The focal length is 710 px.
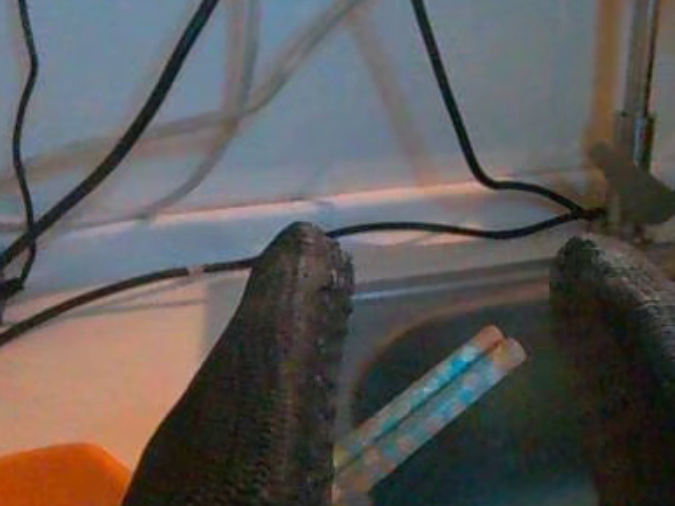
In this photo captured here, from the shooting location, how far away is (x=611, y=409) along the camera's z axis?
7.5 centimetres

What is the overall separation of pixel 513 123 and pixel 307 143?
0.148 metres

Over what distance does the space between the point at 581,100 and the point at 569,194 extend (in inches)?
2.69

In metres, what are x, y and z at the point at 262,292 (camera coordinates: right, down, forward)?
(-0.009, 0.005, 0.085)

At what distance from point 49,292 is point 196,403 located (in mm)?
419

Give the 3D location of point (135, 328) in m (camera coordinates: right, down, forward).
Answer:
(-0.114, 0.043, 0.409)

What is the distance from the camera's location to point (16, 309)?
43.9cm

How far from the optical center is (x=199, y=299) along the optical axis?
434mm

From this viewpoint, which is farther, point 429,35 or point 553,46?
point 553,46

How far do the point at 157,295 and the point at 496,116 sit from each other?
25.7 cm

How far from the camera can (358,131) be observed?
1.559 ft

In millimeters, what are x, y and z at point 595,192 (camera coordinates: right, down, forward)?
(188, -43, 499)

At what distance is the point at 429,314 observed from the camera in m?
0.415

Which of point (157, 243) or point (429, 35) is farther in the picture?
point (157, 243)

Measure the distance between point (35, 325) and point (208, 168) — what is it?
0.140 meters

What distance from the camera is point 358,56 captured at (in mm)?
452

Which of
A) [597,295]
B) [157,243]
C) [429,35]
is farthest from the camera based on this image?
[157,243]

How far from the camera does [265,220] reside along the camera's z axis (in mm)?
481

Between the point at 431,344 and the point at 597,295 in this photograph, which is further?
the point at 431,344

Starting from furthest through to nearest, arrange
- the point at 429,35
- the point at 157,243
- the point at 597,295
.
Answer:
1. the point at 157,243
2. the point at 429,35
3. the point at 597,295

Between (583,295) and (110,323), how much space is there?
36.9 cm

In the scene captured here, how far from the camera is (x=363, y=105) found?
46.8 centimetres

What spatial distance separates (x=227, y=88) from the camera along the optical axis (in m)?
0.444
